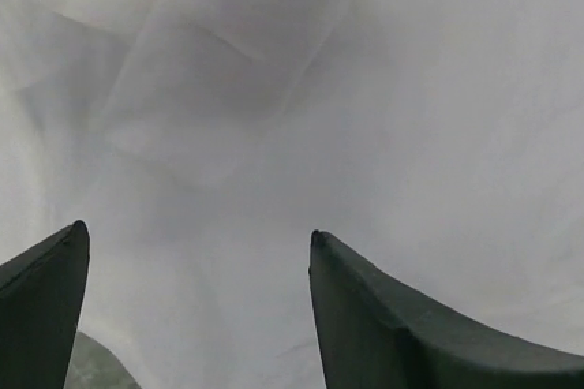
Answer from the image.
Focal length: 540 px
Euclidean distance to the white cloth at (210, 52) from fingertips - 8.2 centimeters
